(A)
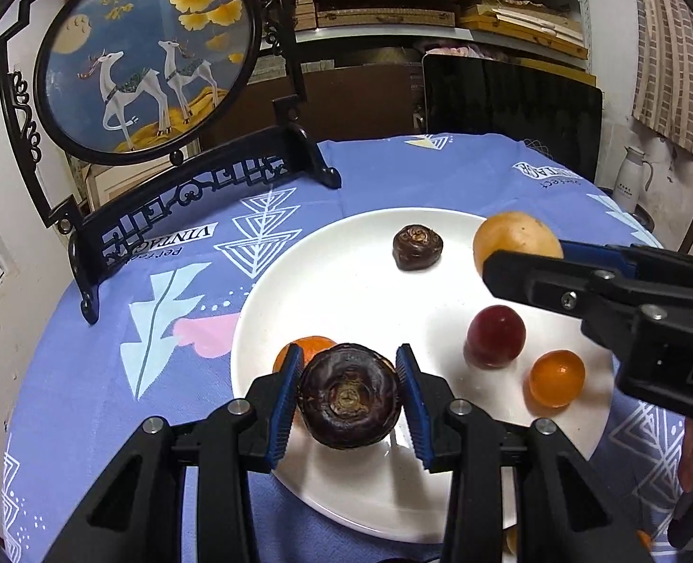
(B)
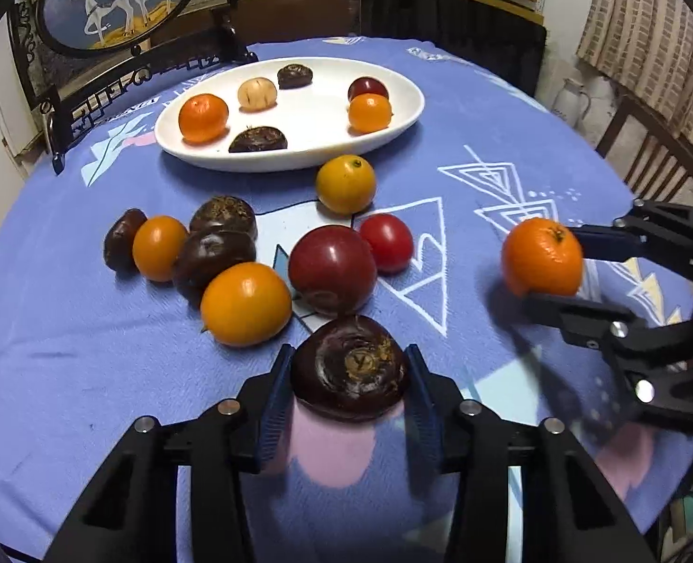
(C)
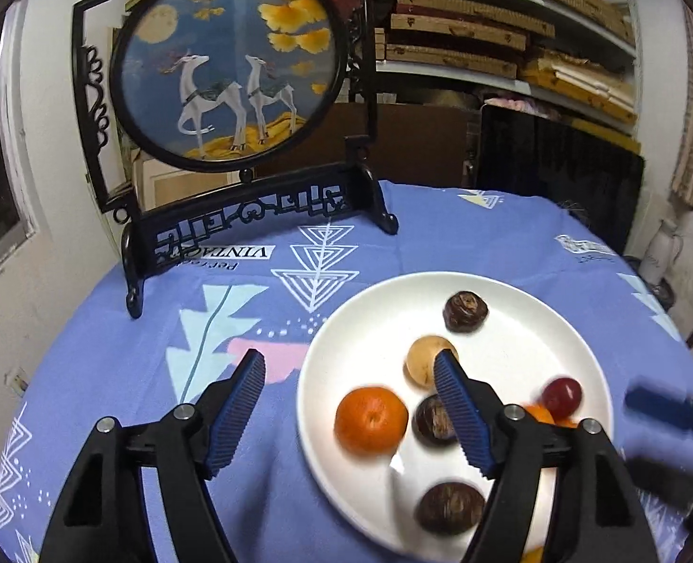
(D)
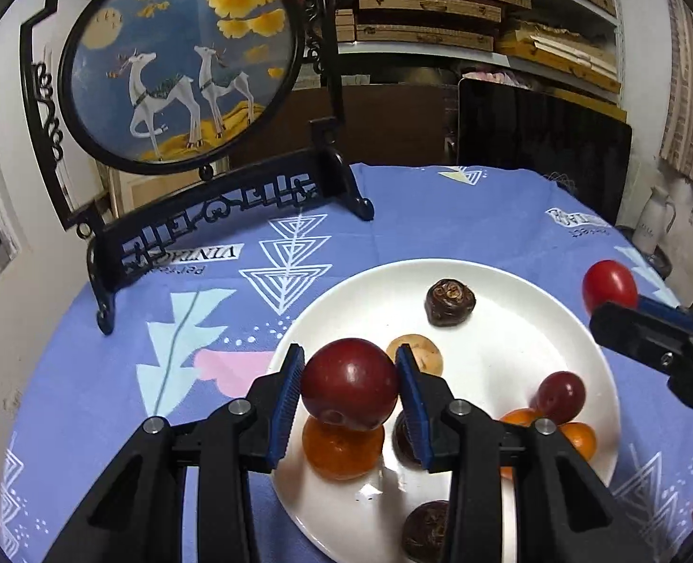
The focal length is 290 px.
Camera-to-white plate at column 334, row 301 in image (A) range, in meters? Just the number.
0.225
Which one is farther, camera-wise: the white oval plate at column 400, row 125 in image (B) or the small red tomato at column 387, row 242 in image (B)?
white oval plate
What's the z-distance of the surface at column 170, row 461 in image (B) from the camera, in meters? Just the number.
0.061
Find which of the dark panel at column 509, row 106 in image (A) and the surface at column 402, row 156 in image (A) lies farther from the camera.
dark panel at column 509, row 106 in image (A)
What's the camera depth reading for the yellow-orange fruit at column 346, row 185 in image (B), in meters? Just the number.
0.156
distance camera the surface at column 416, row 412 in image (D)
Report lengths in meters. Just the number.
0.081
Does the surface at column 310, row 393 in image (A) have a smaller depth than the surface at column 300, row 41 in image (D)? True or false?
true
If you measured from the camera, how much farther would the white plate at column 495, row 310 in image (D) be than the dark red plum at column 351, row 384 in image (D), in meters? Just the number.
0.137
